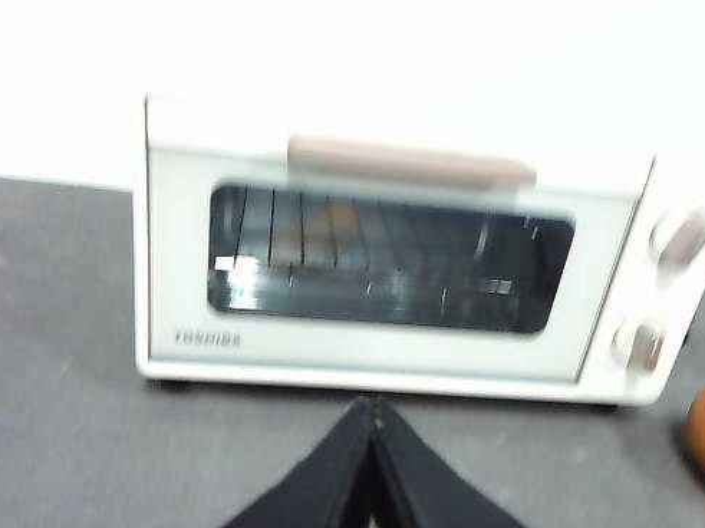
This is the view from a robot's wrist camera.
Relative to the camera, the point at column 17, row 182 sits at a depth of 775 millimetres.
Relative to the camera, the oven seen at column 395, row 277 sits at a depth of 410 millimetres.
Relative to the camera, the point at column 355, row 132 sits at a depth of 360 millimetres.
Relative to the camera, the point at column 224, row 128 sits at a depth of 353 millimetres.
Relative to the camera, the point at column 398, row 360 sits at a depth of 438 millimetres.
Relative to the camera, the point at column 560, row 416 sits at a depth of 478 millimetres.
